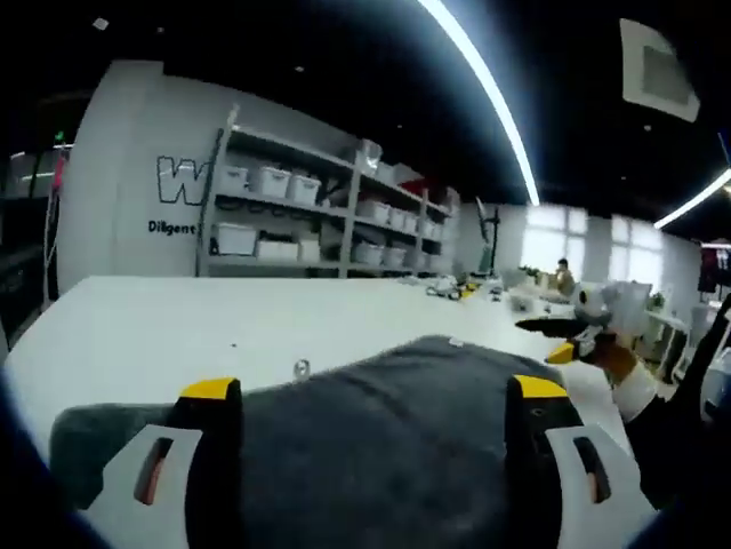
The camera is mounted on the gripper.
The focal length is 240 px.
Of the surface at column 547, row 140 and the surface at column 567, row 251, which has the smaller depth? Answer: the surface at column 547, row 140
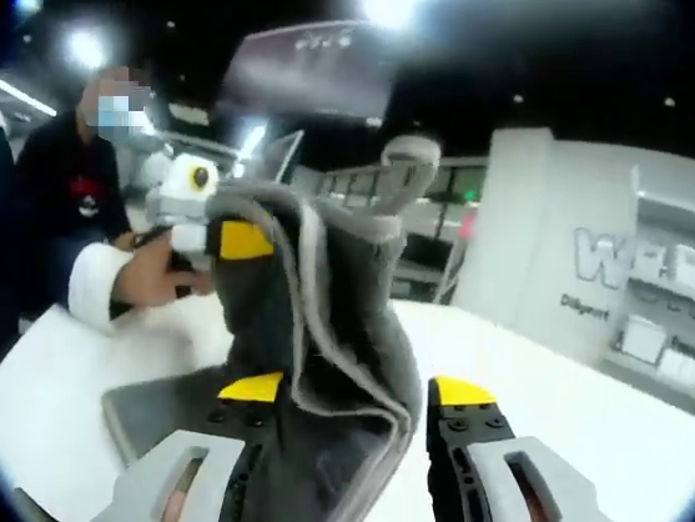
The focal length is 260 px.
Of the surface at column 424, row 204 and the surface at column 170, row 332, which has the smaller depth? Answer: the surface at column 170, row 332
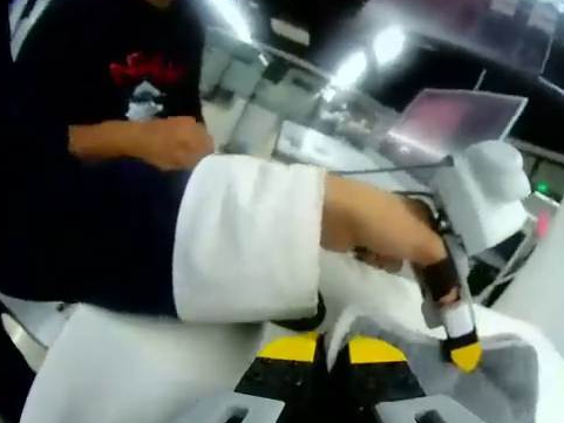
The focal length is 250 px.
Of the surface at column 471, row 268 and the surface at column 144, row 322, which has the smaller depth? Answer: the surface at column 144, row 322
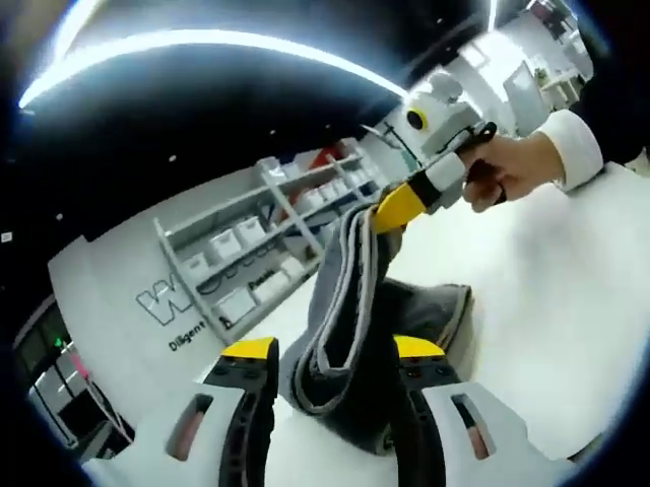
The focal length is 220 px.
Of the surface at column 267, row 245 and the surface at column 457, row 233, which has the smaller depth? Answer: the surface at column 457, row 233
